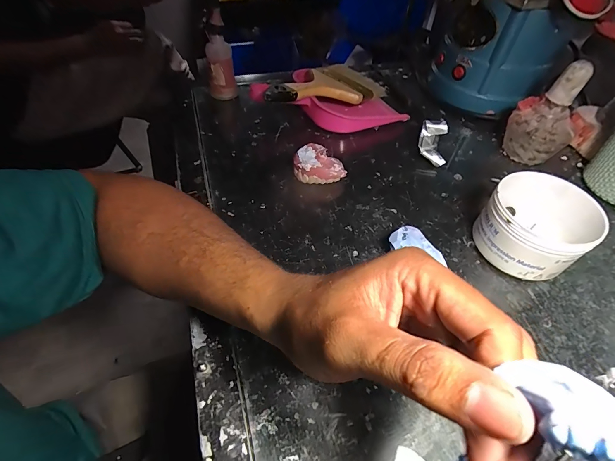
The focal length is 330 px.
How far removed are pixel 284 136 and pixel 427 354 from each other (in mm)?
385

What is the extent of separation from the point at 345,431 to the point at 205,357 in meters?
0.12

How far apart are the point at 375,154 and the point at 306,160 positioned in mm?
105

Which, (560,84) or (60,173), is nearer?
(60,173)

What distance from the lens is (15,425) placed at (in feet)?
0.76

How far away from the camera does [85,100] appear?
95.1cm

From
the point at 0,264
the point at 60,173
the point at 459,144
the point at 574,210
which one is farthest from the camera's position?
the point at 459,144

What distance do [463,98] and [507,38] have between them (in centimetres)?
8.6

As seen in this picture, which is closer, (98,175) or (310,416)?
(310,416)

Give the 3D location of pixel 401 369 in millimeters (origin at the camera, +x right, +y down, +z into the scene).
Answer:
(32, 47, 110)

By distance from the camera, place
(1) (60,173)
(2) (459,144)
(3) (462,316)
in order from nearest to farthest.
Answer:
(3) (462,316) → (1) (60,173) → (2) (459,144)

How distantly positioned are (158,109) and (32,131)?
0.37 m

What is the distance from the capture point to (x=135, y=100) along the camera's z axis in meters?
0.98

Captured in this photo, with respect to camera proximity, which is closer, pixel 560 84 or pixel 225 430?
pixel 225 430

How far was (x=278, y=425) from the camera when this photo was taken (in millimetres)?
228

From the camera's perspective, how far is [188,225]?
0.25 metres

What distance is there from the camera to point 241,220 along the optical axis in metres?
0.35

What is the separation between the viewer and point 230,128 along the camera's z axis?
45.7 cm

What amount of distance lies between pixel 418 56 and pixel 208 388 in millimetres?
601

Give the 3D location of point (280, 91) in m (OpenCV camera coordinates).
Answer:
(-0.033, -0.168, 0.397)

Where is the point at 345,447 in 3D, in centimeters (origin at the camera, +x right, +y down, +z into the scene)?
(2.6, 14.7, 22.2)

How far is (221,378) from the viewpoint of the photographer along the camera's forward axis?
248mm

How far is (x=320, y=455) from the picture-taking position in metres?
0.22
